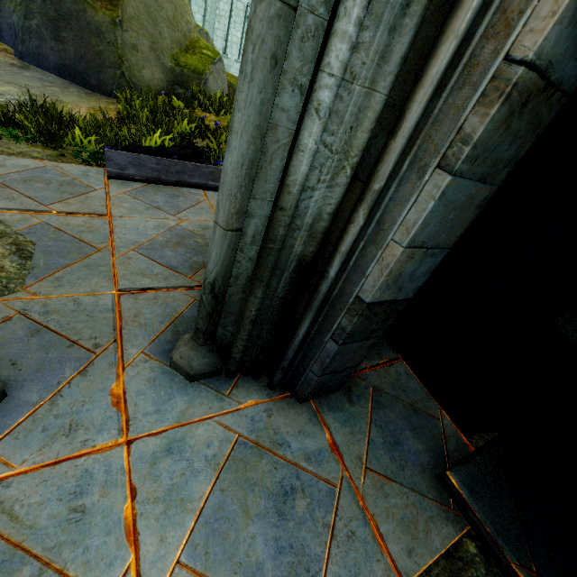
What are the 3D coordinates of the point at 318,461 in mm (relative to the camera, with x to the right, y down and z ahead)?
(179, 1024, 1712)

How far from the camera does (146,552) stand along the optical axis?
1.21 meters

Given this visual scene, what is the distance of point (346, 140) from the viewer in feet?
3.48

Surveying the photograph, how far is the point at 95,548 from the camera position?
1177 millimetres

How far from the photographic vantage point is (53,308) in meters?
1.91

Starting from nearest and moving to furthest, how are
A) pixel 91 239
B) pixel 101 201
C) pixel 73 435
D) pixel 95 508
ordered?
pixel 95 508 → pixel 73 435 → pixel 91 239 → pixel 101 201

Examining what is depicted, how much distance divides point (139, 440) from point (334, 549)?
3.69 feet

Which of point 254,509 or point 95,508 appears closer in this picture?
point 95,508

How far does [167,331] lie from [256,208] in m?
1.26

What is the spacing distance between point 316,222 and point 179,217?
2410mm

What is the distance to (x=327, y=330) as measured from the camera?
1.58 metres

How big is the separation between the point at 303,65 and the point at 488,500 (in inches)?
95.9

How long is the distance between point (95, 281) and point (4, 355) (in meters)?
0.74

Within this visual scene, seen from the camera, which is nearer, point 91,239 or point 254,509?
point 254,509

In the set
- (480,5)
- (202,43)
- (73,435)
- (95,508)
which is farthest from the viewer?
(202,43)

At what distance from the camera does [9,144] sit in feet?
11.1

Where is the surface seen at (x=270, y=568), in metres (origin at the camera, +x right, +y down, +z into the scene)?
(-0.08, 1.26, 1.29)

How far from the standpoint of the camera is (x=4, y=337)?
1.68 meters

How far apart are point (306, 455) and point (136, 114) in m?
5.82

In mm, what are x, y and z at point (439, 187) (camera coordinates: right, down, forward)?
(541, -364, 1034)

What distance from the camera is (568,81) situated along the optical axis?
93cm

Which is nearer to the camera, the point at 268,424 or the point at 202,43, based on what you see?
the point at 268,424

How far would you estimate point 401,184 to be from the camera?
1098 mm
